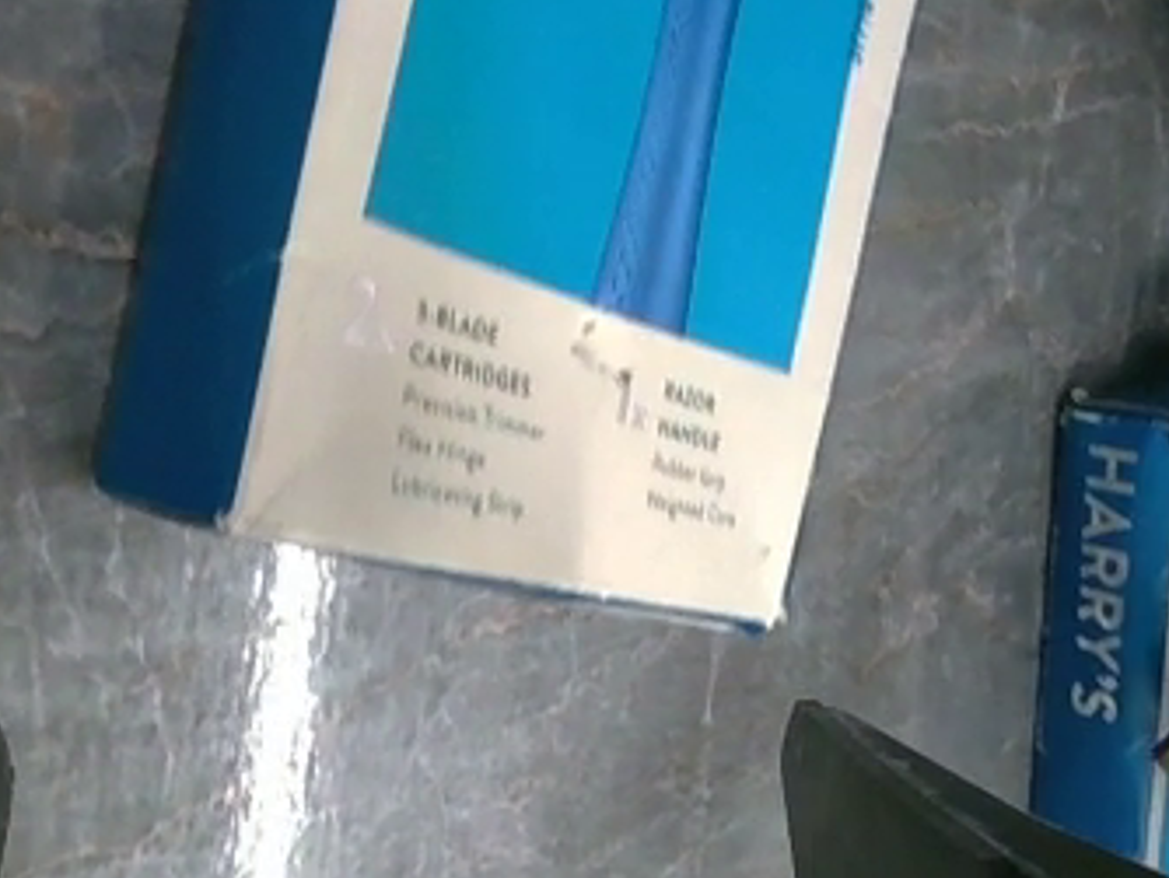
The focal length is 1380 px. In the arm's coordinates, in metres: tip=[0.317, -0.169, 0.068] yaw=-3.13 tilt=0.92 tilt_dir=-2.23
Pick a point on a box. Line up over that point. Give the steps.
Box: at (547, 29)
Spot straight below the gripper: (131, 642)
Error right in the image ≈ 0.046 m
Error up in the image ≈ 0.081 m
Image right, in the arm's axes = (cos(yaw), sin(yaw)) = (cos(-3.13), sin(-3.13)) = (-1.000, -0.012)
Image up, in the arm's axes = (-sin(yaw), cos(yaw)) = (0.012, -1.000)
Move = error right * image right + error up * image up = 0.046 * (-1.000, -0.012) + 0.081 * (0.012, -1.000) = (-0.045, -0.082) m
Target = tip + move = (0.317, -0.169) + (-0.045, -0.082) = (0.272, -0.251) m
Distance to move = sqrt((-0.045)^2 + (-0.082)^2) = 0.094 m
Lined up already (within 0.02 m)? 0.094 >= 0.02, so no
